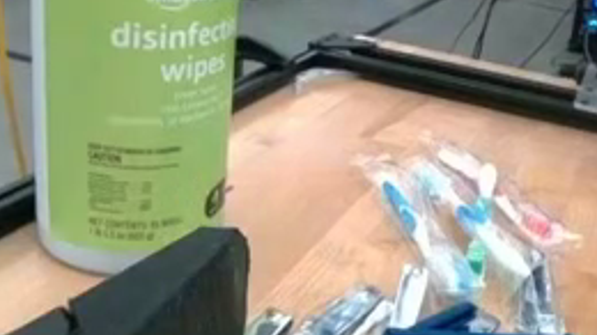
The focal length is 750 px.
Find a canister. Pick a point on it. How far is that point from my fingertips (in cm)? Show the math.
Where the fingertips would meet: pixel (456, 240), depth ≈ 11.0 cm
Canister: pixel (136, 56), depth ≈ 36.5 cm
Forward = object depth − fingertip depth = 36.5 − 11.0 = 25.5 cm
Right of the fingertips ≈ -13.3 cm
Down from the fingertips ≈ -4.6 cm
Total distance = √(forward² + right² + down²) = √(25.5² + (-13.3)² + (-4.6)²) = 29.1 cm
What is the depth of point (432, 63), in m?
0.84
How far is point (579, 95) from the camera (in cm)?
77.0
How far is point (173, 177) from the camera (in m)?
0.40
